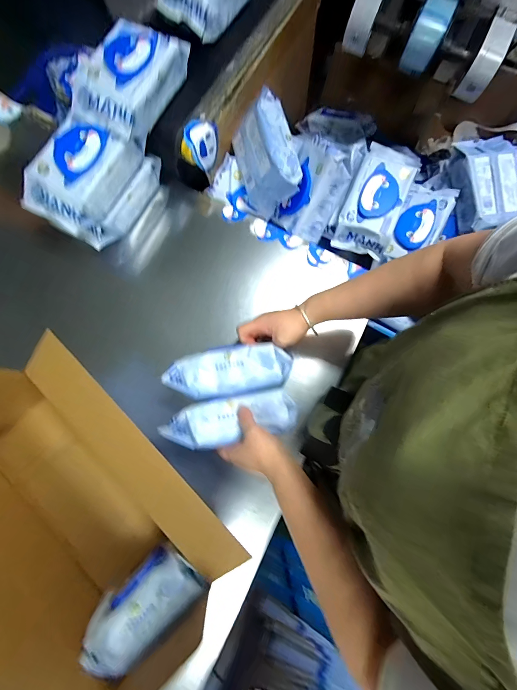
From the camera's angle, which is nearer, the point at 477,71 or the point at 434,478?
the point at 434,478

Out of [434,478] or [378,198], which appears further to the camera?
[378,198]

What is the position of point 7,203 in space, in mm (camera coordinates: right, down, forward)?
(-669, -377, 825)

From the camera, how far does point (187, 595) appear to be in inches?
16.51

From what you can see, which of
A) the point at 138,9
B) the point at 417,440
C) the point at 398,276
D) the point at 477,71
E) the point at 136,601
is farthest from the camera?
the point at 138,9

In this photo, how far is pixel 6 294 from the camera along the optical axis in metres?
0.835

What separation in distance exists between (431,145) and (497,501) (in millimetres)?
1851

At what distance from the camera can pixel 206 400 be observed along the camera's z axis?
1.570 ft

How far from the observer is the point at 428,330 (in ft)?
0.863

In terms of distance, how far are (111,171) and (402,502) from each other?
635mm

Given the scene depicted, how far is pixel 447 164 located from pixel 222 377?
2.451 ft

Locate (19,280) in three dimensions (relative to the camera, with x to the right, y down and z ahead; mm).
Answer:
(-660, -176, 854)

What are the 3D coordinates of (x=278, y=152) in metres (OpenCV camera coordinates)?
(0.038, -0.364, 0.587)

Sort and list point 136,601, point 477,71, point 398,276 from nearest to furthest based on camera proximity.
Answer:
point 398,276, point 136,601, point 477,71

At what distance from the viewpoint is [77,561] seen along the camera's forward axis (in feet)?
1.750

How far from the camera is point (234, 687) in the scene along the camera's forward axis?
18.55 inches

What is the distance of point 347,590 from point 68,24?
2.418 metres

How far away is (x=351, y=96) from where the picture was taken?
118.2cm

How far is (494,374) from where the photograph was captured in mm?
177

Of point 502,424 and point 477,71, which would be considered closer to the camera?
point 502,424

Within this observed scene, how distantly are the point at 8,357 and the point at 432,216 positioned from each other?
1.106 meters

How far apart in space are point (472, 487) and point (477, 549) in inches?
1.13

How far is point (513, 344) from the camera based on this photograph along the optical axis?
178 mm
